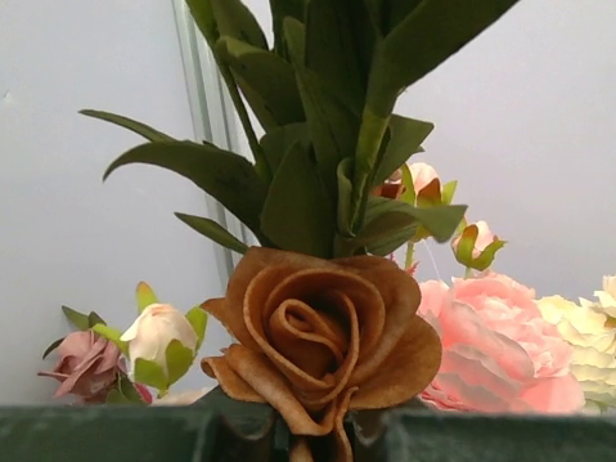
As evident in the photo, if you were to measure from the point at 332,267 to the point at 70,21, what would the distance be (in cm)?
38.5

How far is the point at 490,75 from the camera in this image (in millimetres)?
436

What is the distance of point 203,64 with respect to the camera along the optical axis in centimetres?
50.6

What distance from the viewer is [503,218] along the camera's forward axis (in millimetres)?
451

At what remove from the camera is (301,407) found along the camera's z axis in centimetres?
8.2

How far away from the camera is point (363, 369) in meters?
0.09

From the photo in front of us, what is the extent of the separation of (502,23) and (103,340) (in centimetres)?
39.7

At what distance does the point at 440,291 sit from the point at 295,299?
4.32 inches

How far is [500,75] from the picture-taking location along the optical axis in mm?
433

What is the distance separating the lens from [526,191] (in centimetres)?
44.0

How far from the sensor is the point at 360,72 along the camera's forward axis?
0.09 meters

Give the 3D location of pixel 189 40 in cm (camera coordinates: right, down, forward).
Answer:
(-11.5, -18.4, 50.0)

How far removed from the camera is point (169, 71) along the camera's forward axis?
1.609ft

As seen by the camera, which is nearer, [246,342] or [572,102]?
[246,342]

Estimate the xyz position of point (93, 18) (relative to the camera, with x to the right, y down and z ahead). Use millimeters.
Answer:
(-171, -168, 411)

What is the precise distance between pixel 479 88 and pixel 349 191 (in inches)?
15.49

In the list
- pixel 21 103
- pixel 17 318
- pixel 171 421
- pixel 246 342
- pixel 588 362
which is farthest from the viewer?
pixel 21 103

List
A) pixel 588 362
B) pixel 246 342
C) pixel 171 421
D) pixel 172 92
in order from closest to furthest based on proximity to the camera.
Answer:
1. pixel 171 421
2. pixel 246 342
3. pixel 588 362
4. pixel 172 92

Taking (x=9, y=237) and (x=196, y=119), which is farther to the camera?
(x=196, y=119)

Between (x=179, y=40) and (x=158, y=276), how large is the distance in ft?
0.77

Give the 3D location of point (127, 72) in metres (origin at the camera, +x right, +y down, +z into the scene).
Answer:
(-0.153, -0.135, 0.439)

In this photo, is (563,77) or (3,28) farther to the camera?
(563,77)
